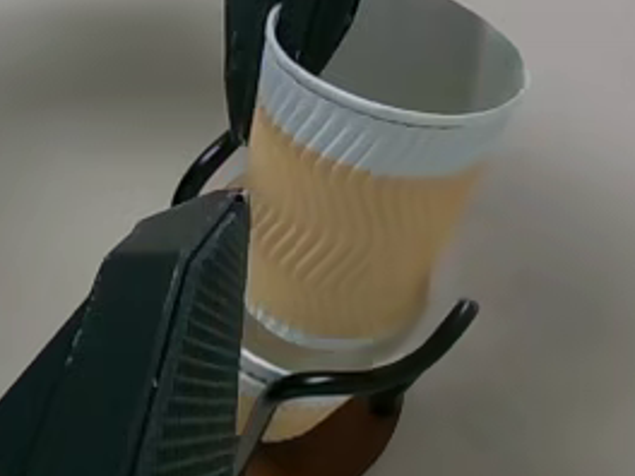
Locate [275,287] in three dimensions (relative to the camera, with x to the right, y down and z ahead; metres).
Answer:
(-0.011, 0.013, 0.259)

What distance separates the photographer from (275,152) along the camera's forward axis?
0.23 m

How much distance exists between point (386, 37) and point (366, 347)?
3.42 inches

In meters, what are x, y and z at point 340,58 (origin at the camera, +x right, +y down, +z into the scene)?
(0.006, -0.049, 0.257)

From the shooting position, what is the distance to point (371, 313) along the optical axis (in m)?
0.26

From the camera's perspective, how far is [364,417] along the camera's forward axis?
0.36 meters

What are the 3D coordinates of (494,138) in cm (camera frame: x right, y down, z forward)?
(4.4, -2.5, 23.1)

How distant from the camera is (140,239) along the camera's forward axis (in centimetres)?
8.6

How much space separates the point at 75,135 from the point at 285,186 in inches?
7.62

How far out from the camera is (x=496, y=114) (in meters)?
0.22

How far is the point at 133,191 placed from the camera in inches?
15.55

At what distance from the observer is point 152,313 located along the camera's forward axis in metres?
0.07

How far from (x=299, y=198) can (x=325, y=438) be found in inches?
5.74

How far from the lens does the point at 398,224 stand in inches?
9.37

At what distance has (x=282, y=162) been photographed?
0.762 ft
